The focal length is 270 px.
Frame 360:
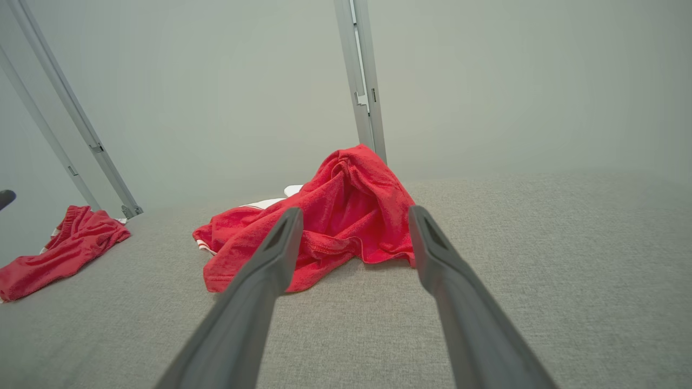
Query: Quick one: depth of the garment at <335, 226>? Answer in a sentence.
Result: The garment at <335, 226> sits about 29.2 cm away.
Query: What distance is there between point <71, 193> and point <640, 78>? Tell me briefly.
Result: Just about 166.2 cm.
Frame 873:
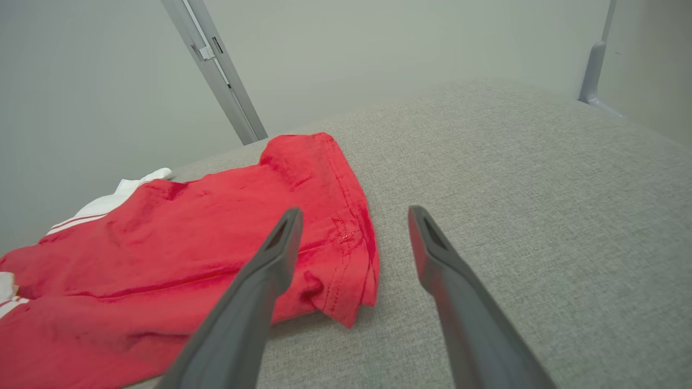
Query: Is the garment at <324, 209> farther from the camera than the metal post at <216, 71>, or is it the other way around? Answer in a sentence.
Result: The metal post is deeper.
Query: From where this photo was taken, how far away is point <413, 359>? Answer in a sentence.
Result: It's about 13.6 cm away.
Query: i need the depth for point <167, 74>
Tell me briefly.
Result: Estimated at 59.9 cm.
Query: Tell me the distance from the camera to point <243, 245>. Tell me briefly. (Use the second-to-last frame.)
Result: 28.3 cm or so.
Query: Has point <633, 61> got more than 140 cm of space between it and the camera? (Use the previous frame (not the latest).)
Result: No.
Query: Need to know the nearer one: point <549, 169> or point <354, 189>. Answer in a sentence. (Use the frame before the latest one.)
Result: It's point <354, 189>.
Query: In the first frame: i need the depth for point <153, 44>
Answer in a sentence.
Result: It's 75.5 cm away.
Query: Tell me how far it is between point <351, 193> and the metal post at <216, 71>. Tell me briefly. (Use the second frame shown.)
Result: roughly 57.5 cm
